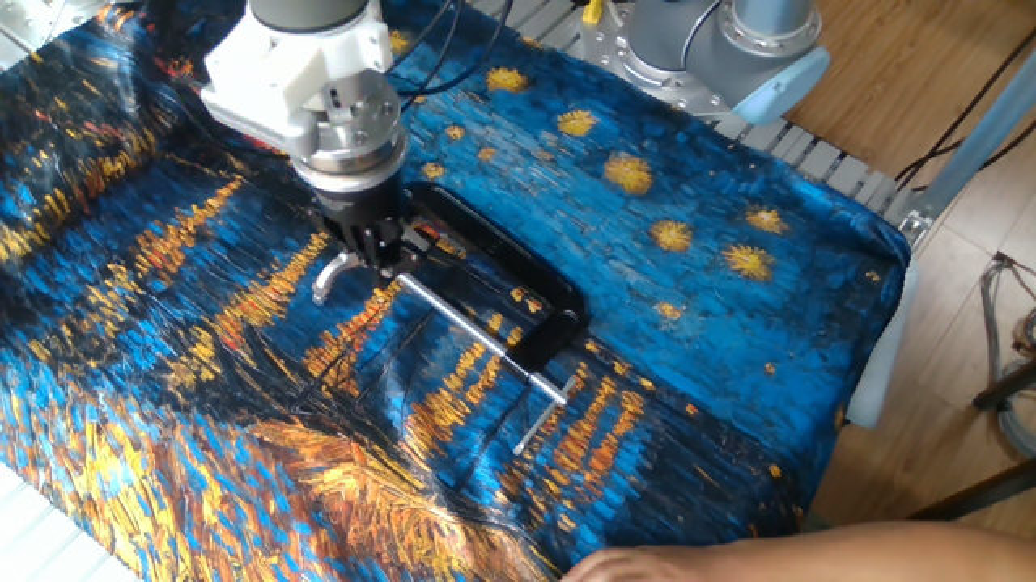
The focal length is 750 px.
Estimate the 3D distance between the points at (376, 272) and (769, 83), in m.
0.50
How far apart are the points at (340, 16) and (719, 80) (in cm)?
56.5
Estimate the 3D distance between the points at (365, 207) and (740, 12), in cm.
48.7
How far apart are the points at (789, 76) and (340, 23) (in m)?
0.56
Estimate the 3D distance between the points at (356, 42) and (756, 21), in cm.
49.8
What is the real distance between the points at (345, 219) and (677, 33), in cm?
53.3
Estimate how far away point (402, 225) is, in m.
0.63
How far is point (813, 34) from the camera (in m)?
0.83
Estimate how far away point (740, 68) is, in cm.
85.9
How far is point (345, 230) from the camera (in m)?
0.65
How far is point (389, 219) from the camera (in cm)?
61.5
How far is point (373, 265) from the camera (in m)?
0.69
